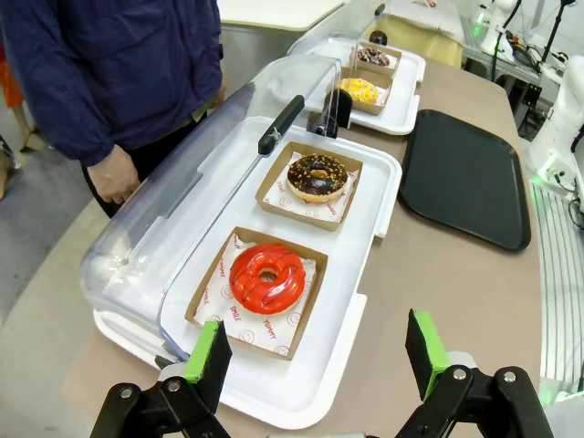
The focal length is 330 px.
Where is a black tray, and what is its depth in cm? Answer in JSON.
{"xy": [461, 182], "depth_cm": 56.4}
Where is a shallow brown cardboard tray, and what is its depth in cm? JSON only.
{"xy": [351, 164], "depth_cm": 53.8}
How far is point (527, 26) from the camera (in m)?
1.647
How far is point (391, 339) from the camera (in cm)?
38.2
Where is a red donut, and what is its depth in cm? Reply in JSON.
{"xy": [265, 297], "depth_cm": 36.7}
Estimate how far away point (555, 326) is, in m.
0.531
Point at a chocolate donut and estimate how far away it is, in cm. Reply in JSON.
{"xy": [317, 177], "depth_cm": 50.3}
